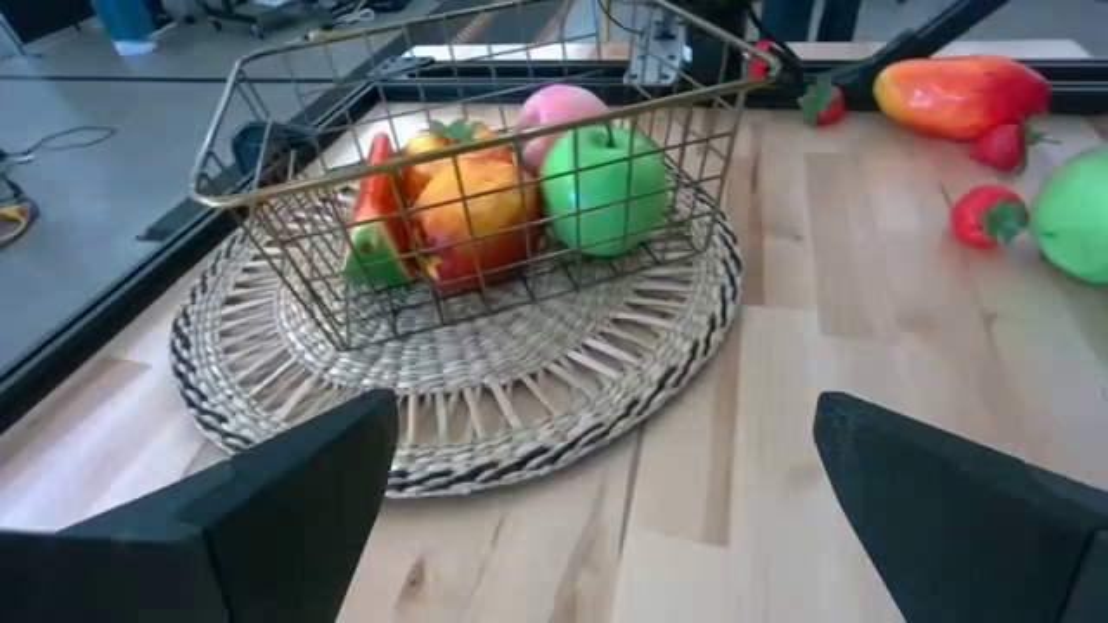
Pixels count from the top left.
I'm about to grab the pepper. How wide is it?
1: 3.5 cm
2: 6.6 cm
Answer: 2
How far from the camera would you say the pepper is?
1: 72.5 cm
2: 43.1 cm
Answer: 2
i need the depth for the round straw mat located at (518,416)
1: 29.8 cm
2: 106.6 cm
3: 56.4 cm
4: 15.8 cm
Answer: 1
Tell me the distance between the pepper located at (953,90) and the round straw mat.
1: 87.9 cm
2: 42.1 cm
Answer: 2
